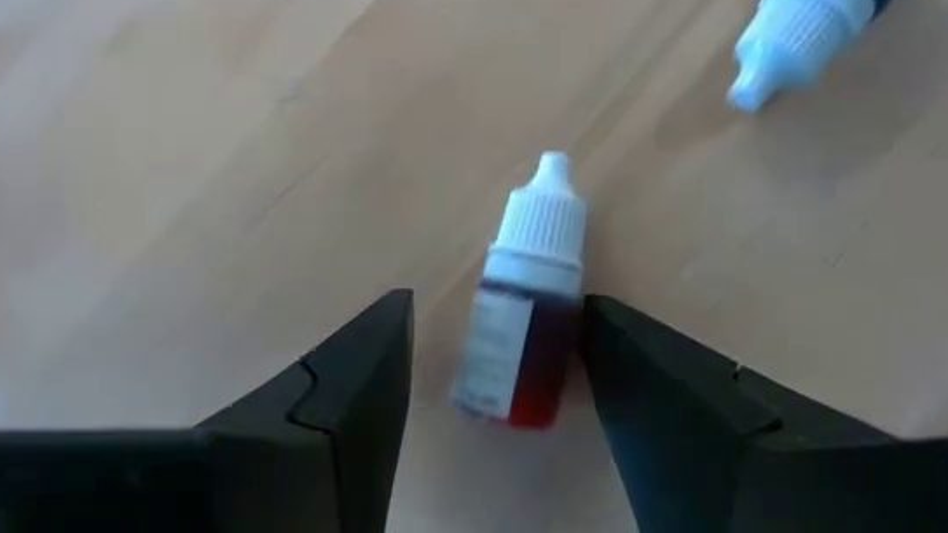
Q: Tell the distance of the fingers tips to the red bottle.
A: ~2.0 centimeters
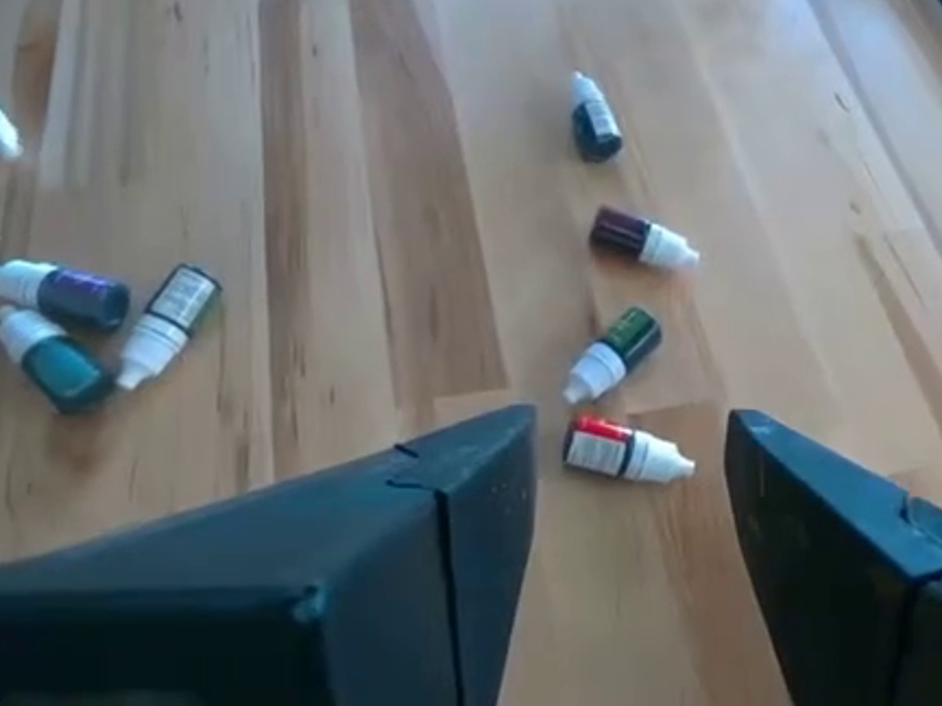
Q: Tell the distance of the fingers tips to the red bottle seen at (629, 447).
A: ~15.2 centimeters
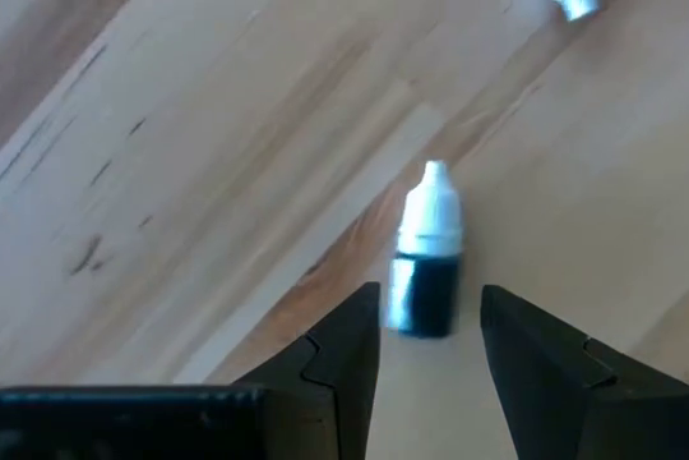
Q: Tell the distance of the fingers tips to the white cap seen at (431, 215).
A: ~2.4 centimeters
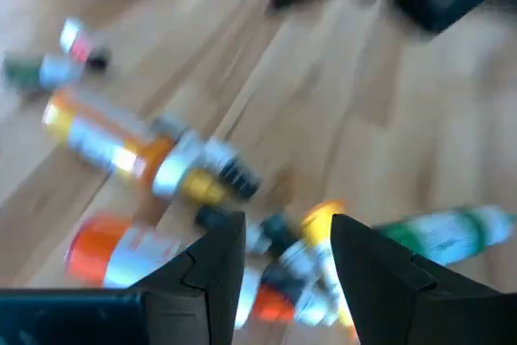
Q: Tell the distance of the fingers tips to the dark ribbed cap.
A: ~10.2 centimeters
